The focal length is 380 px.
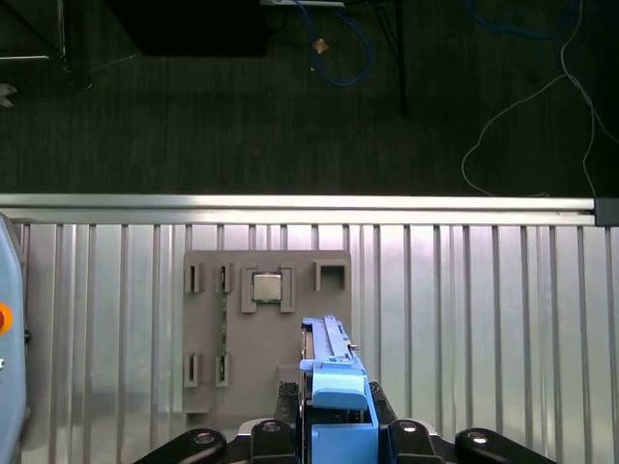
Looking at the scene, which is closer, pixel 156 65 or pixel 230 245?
pixel 230 245

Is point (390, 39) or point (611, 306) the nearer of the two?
point (611, 306)

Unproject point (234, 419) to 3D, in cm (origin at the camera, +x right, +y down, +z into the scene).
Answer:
(-9.1, 22.3, 46.4)

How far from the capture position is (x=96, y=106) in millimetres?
1300

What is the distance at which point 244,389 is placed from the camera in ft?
1.53

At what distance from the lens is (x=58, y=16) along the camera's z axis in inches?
47.98

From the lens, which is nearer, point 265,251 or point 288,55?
point 265,251

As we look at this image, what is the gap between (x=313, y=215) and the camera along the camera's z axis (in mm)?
490

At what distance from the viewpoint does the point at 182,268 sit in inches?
18.75

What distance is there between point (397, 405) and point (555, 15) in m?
1.62

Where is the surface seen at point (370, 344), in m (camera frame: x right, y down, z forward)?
(0.078, 0.138, 0.486)

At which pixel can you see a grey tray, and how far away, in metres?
(266, 329), 0.469 metres

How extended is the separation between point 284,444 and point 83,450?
0.49 metres

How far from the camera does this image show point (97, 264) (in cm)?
47.1

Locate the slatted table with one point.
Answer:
[485,318]

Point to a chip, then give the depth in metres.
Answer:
[268,287], 0.462 metres

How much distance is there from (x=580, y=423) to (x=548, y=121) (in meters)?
1.23

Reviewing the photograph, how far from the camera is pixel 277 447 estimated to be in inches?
3.92

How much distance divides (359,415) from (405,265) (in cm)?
38.7

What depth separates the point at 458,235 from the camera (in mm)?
501
